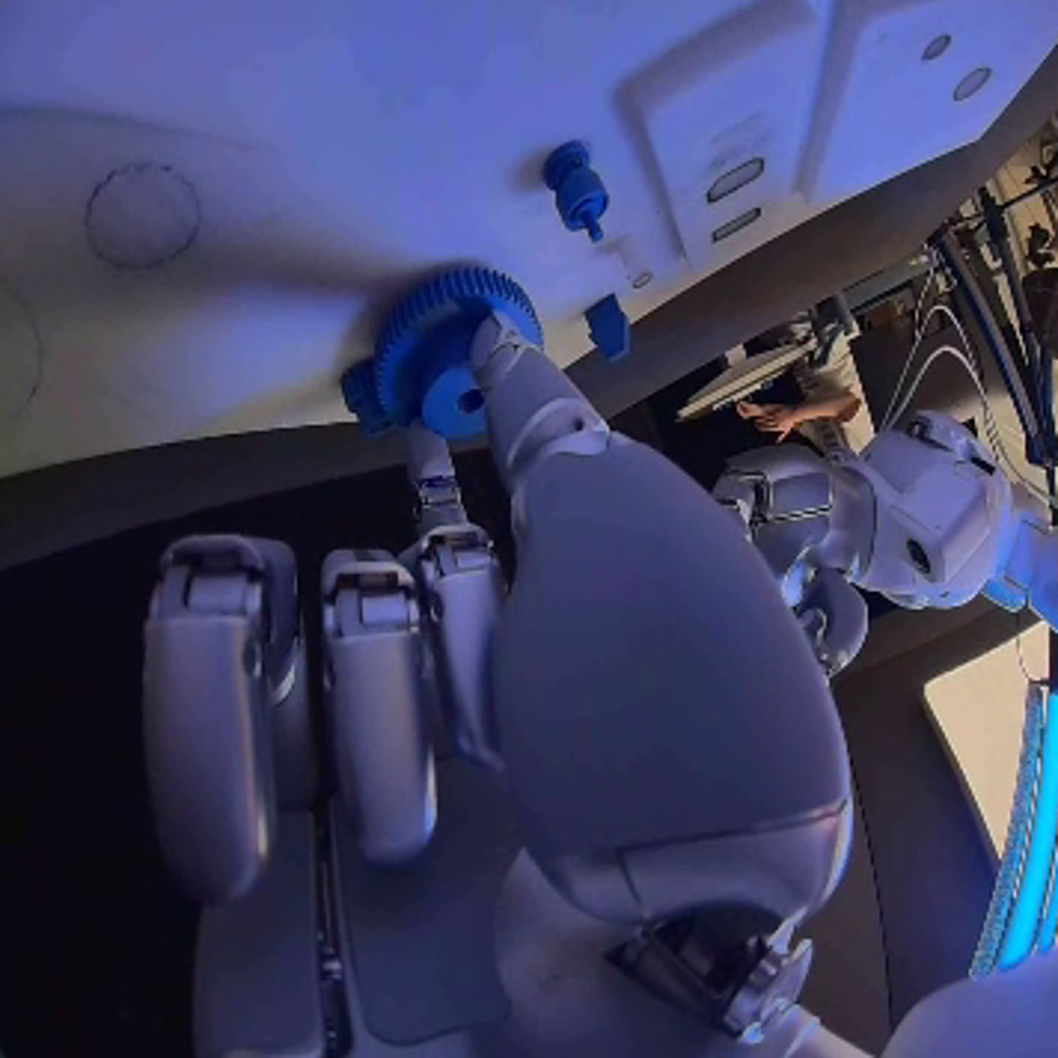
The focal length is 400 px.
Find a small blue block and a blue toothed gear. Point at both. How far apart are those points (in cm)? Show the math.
Small blue block: at (610, 331), depth ≈ 19.6 cm
Blue toothed gear: at (423, 349), depth ≈ 12.5 cm
Offset in the image plane ≈ 8.2 cm
Depth offset = 19.6 - 12.5 = 7.1 cm
Total distance = sqrt(offset in the image plane^2 + depth offset^2) = sqrt(8.2^2 + 7.1^2) = 10.8 cm
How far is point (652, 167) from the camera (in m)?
0.107
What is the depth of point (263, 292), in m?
0.085
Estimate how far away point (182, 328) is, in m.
0.076
